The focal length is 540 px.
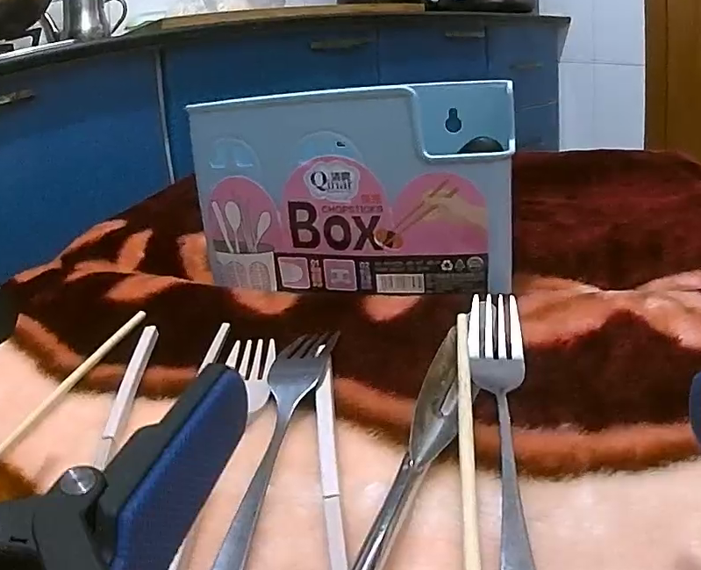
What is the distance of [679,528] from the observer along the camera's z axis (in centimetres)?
12.4

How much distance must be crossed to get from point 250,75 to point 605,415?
845mm

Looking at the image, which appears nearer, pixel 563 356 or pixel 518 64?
pixel 563 356

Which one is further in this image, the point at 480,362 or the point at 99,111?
the point at 99,111

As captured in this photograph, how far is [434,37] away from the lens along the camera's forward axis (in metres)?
1.119

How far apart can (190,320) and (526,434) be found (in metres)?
0.186

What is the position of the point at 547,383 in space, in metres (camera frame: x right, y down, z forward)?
(0.076, 0.041, 0.201)

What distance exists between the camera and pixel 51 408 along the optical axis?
0.738 feet

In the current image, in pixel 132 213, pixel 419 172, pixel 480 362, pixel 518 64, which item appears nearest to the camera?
pixel 480 362

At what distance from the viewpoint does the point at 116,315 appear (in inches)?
11.93

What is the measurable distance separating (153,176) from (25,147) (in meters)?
0.222

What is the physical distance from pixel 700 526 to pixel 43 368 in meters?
0.299

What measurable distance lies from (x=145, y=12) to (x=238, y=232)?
44.80 inches

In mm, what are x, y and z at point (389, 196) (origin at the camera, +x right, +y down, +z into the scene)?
(20, -46, 277)

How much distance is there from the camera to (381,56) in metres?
1.036

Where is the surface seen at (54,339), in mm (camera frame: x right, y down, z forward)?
(-177, 37, 285)

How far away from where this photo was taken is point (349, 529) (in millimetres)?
153

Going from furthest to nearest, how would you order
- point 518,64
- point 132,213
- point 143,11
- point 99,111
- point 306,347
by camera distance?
point 518,64, point 143,11, point 99,111, point 132,213, point 306,347

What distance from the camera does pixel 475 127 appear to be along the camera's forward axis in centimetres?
30.7

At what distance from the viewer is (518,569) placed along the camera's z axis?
0.128 meters

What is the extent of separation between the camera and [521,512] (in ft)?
0.479

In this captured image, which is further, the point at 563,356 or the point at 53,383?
the point at 53,383

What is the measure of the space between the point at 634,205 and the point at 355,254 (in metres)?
0.222
